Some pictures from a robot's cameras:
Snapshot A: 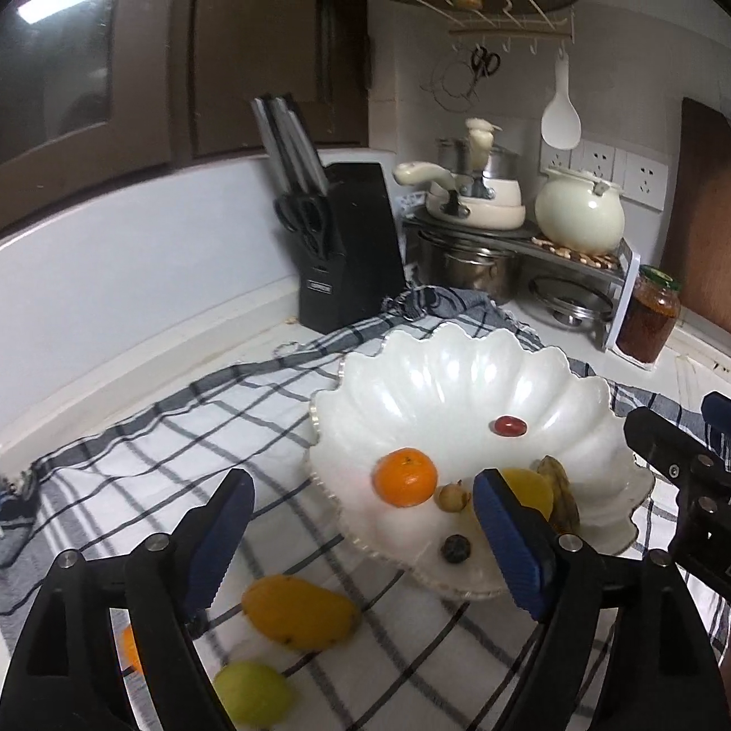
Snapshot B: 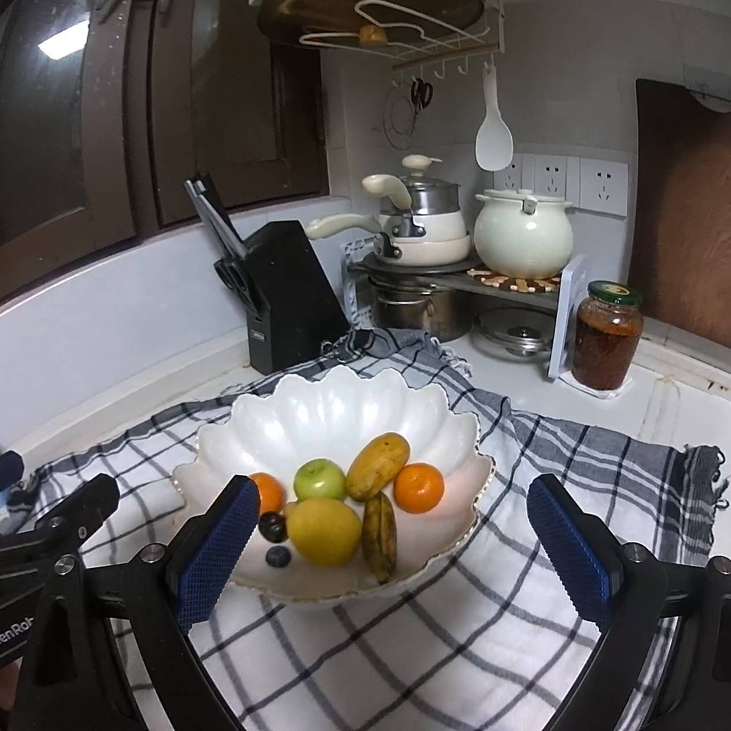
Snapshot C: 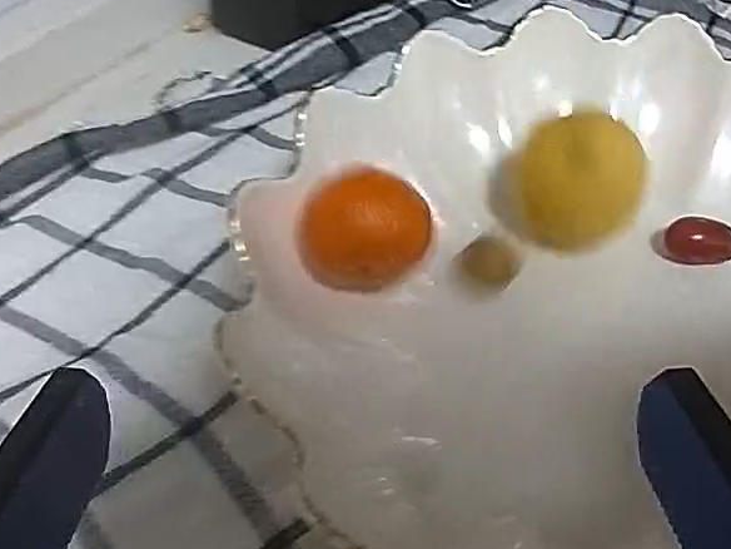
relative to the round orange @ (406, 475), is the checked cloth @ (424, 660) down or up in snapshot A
Down.
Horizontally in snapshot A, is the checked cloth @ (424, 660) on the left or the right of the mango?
Right.
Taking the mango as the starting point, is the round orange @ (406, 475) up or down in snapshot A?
Up.
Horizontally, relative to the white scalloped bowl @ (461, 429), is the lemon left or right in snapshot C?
Right.
